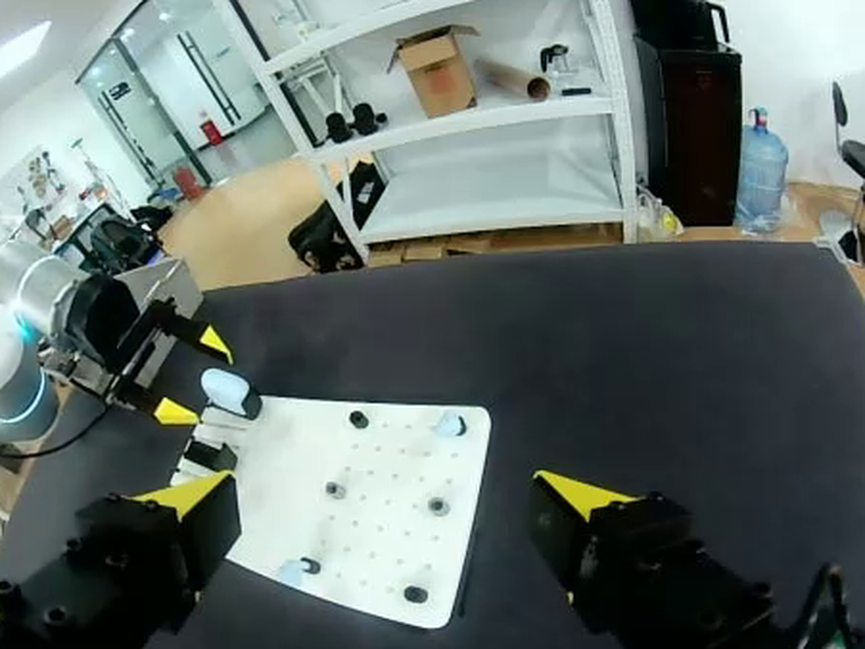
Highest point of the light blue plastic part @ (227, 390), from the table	2.1 inches
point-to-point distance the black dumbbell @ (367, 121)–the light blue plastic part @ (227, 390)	49.6 inches
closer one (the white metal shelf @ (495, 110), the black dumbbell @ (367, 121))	The white metal shelf
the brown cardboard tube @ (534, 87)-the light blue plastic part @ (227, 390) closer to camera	The light blue plastic part
